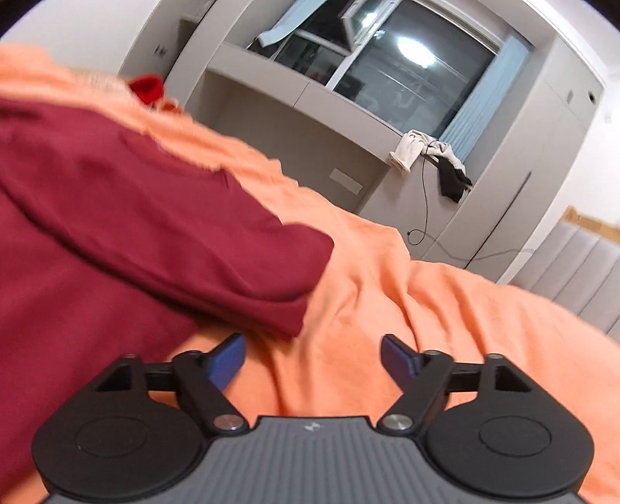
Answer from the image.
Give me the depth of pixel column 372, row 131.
approx. 147 centimetres

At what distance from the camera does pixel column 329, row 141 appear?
approx. 201 centimetres

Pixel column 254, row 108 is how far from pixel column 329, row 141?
approx. 67 centimetres

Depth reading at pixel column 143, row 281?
approx. 15 centimetres

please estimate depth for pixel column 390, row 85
approx. 204 centimetres

